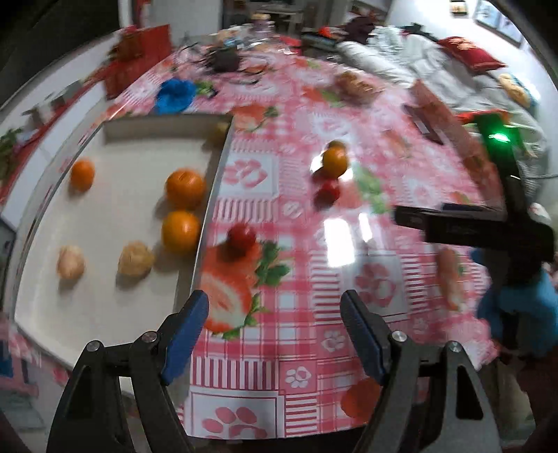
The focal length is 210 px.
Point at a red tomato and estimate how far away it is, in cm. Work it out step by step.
Location: (241, 236)
Edge pixels: (230, 228), (252, 246)
Size in the image = √((252 − 230)² + (246 − 228)²) = 28 px
True size ≈ 2.3 cm
Distance from the camera = focal length × true size ÷ size in the image = 210 × 2.3 ÷ 28 = 17.2 cm
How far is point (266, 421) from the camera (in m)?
0.117
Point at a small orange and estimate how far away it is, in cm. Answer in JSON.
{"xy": [334, 158], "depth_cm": 21.3}
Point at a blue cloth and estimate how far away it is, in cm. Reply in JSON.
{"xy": [177, 93], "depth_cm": 27.7}
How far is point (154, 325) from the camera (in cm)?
13.7
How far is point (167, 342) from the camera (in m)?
0.068
